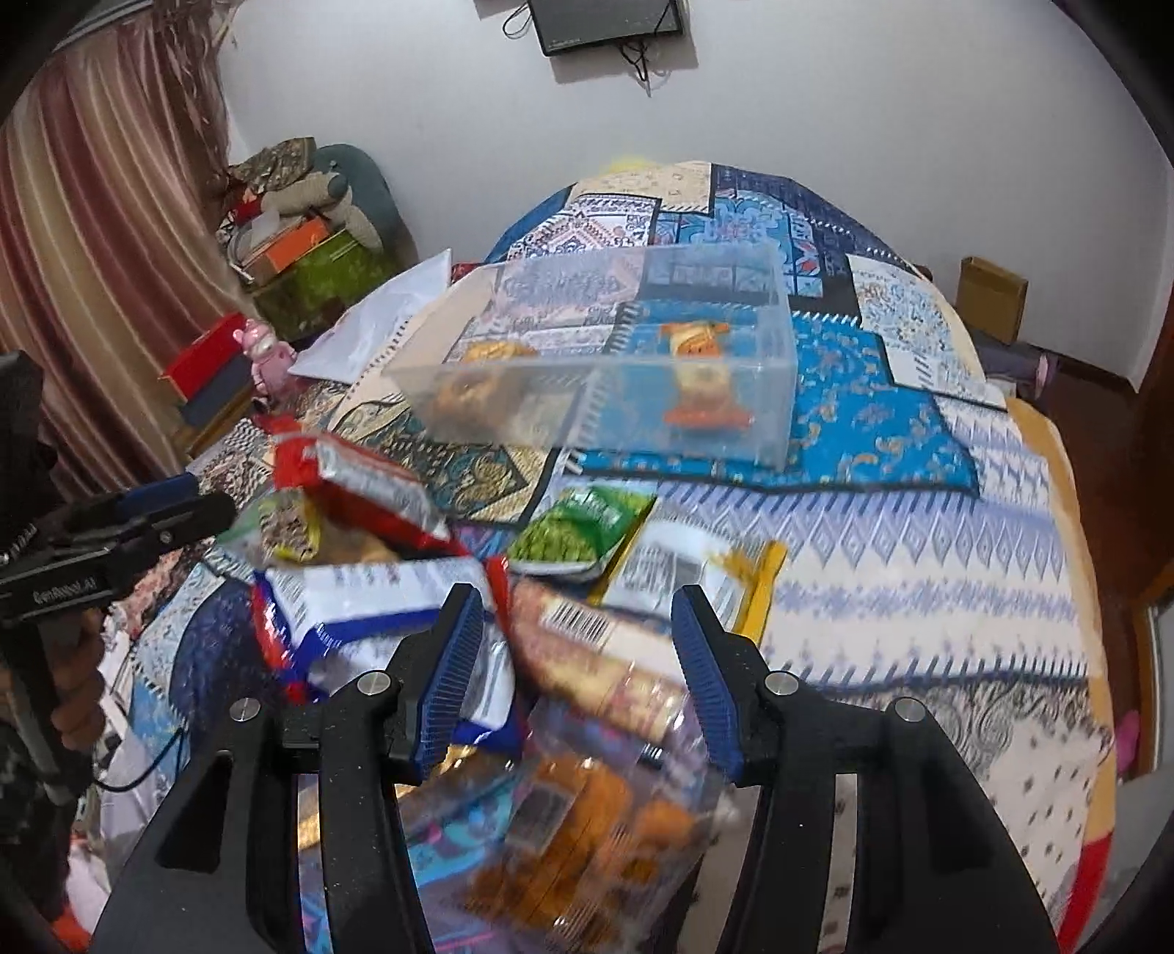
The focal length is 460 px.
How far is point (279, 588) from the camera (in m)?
0.137
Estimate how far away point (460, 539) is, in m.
0.260
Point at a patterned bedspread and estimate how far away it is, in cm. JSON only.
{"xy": [927, 574], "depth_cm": 17.0}
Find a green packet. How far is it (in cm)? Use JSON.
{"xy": [572, 541], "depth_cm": 21.0}
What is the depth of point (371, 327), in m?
0.895
